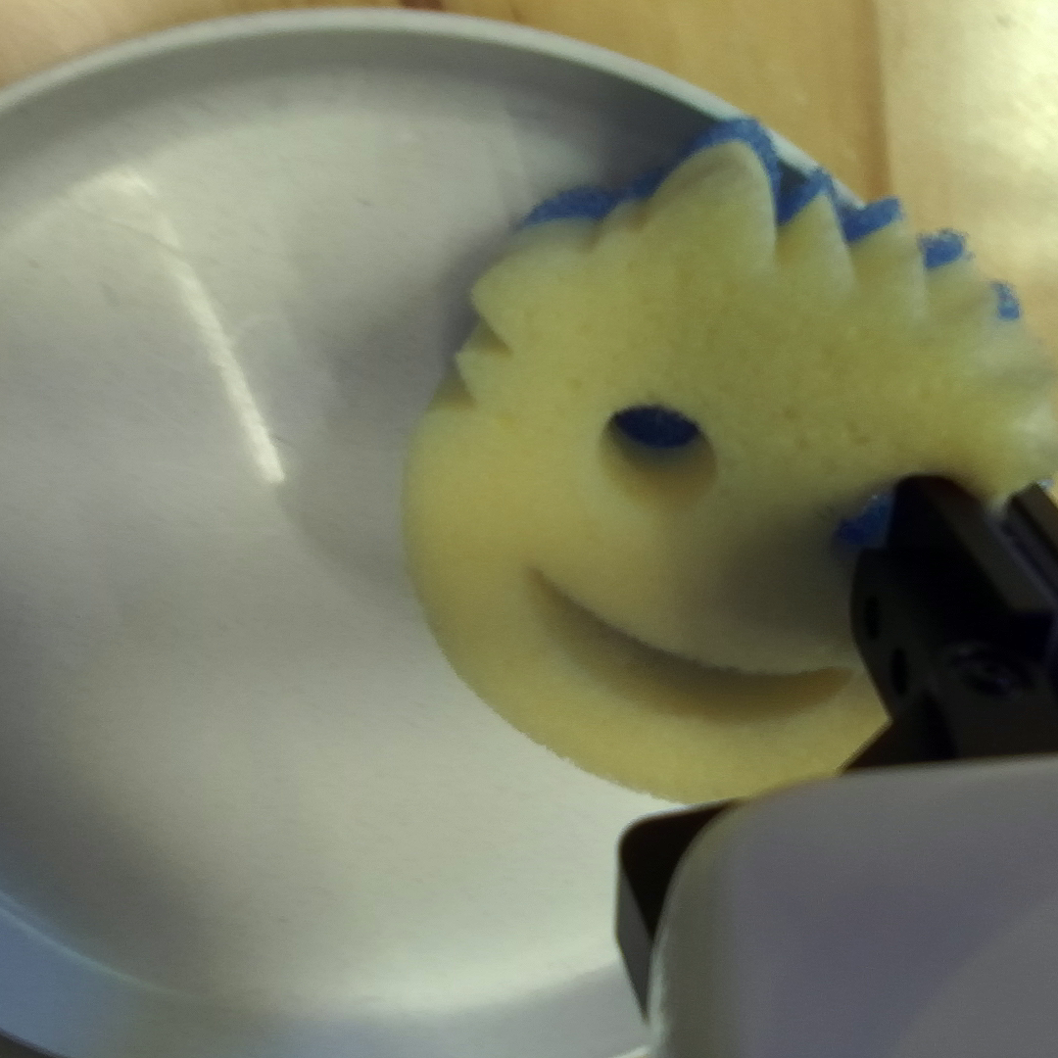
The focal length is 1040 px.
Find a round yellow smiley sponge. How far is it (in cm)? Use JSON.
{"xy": [661, 587], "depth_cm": 16.2}
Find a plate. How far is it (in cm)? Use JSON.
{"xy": [54, 568], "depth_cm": 20.3}
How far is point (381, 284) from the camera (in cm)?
18.5
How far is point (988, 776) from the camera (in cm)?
7.8
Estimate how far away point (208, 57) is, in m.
0.153
